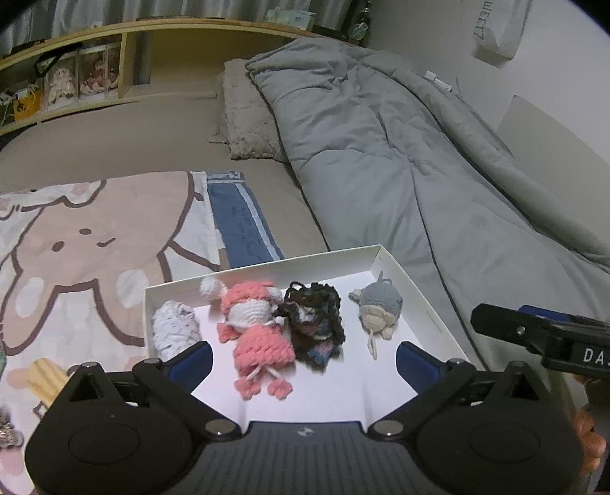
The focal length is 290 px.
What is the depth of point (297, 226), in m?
0.495
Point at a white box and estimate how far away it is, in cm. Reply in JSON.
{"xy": [361, 389], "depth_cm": 29.3}
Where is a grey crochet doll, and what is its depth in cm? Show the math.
Pixel: (380, 301)
Endpoints: (361, 322), (401, 307)
Span in the image = √((401 - 361)² + (322 - 307)²) = 43 px
Physical span ≈ 5.2 cm
Distance from the camera = focal length × physical span / span in the image = 290 × 5.2 / 43 = 35.1 cm
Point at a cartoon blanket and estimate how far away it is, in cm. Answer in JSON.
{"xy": [81, 249], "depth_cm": 31.7}
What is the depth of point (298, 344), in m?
0.282
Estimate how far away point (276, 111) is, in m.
0.559
